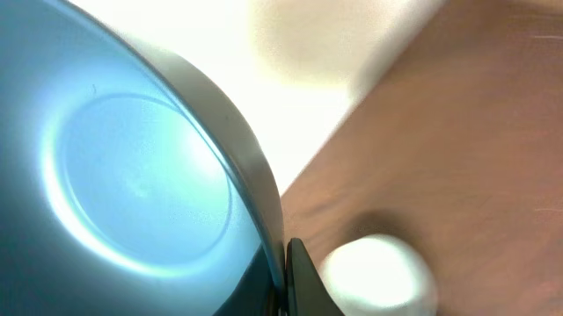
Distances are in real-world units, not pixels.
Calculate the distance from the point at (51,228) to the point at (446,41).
around 473 mm
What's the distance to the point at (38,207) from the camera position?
around 144 mm
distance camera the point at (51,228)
around 148 mm
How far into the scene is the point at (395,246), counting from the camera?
around 382 mm
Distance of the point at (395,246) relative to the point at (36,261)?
around 373 mm
